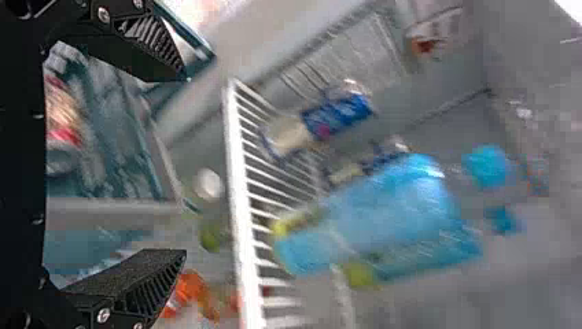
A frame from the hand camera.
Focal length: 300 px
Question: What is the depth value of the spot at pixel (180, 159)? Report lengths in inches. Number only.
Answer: 20

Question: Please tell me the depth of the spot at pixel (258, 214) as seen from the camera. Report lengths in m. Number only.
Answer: 0.29

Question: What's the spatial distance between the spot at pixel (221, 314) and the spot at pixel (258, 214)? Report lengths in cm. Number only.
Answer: 29

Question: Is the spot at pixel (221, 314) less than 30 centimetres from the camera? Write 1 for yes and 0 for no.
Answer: 0

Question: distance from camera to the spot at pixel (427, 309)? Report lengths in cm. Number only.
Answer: 46

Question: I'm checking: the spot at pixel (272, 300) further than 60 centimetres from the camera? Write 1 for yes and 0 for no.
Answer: 0

